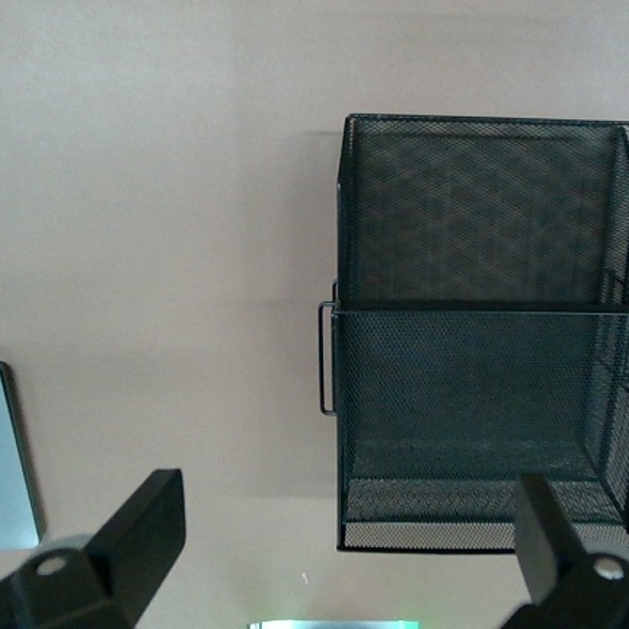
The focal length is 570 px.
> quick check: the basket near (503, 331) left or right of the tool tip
right
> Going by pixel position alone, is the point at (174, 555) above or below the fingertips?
below
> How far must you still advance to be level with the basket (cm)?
roughly 38.6 cm
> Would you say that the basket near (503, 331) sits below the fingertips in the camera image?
no
